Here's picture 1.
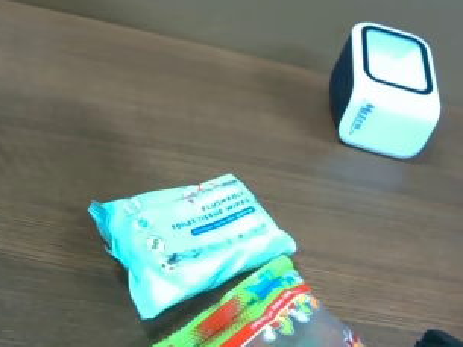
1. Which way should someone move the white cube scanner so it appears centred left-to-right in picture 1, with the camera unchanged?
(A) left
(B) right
(A) left
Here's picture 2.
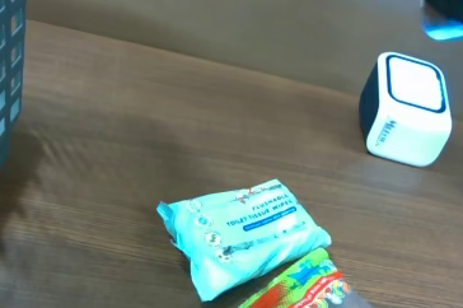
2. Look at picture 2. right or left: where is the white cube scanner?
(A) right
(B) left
(A) right
